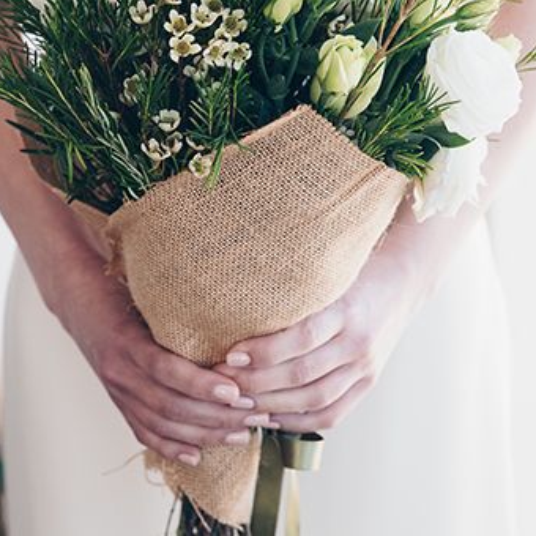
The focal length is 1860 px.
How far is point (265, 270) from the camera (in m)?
1.262
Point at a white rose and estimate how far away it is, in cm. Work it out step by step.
Location: (473, 82)
Edge pixels: (451, 30), (495, 131)
Size in pixels = sqrt((495 - 451)**2 + (131 - 30)**2) = 110 px
Actual size ~ 6.9 cm
Depth = focal length * actual size / size in pixels = 1860 * 6.9 / 110 = 116.7 cm
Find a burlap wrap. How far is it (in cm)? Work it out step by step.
Location: (248, 260)
Edge pixels: (156, 469), (317, 115)
Size in pixels = sqrt((317 - 156)**2 + (469 - 115)**2) = 389 px
Actual size ~ 26.2 cm
Depth = focal length * actual size / size in pixels = 1860 * 26.2 / 389 = 125.3 cm
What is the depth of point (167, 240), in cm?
125.9
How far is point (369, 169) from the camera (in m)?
1.231
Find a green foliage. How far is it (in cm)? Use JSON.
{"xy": [205, 3], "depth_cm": 116.3}
